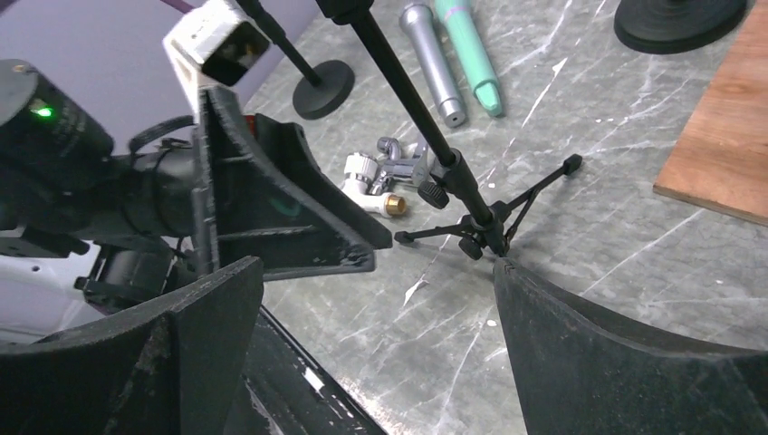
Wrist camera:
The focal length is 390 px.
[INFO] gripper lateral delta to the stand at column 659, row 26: right: 273 millimeters
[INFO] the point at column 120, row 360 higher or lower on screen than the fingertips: lower
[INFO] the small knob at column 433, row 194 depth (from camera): 262 millimeters
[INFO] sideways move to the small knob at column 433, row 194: right: 33 millimeters
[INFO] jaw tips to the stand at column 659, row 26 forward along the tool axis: 314 millimeters
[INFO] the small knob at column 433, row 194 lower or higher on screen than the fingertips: higher
